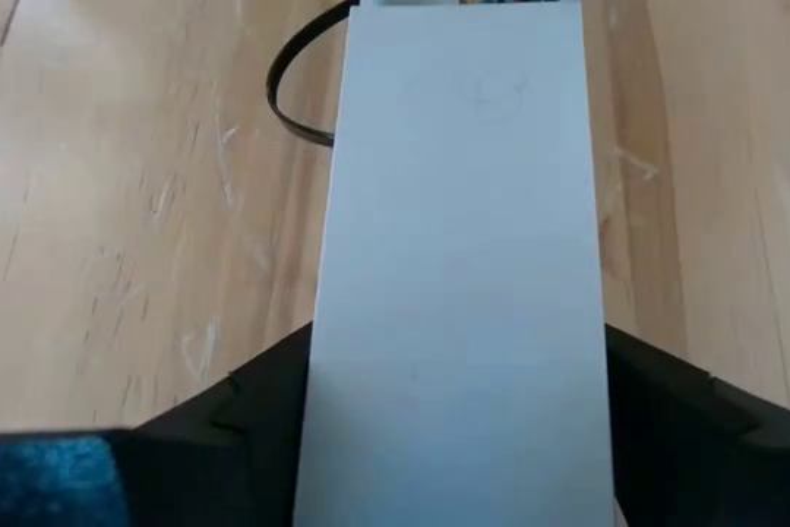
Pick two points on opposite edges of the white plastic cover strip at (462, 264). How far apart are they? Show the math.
Physical span ≈ 4.9 cm
Opposite edges: (322, 264), (599, 264)
Span in pixels = 599 - 322 = 277 px
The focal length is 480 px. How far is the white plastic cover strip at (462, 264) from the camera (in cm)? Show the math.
Distance from the camera = focal length × physical span / span in pixels = 480 × 4.9 / 277 = 8.5 cm
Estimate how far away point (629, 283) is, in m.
0.133
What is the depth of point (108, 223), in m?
0.157
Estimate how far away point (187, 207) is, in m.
0.156
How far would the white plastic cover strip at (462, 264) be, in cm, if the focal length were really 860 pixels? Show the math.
Distance from the camera = focal length × physical span / span in pixels = 860 × 4.9 / 277 = 15.2 cm
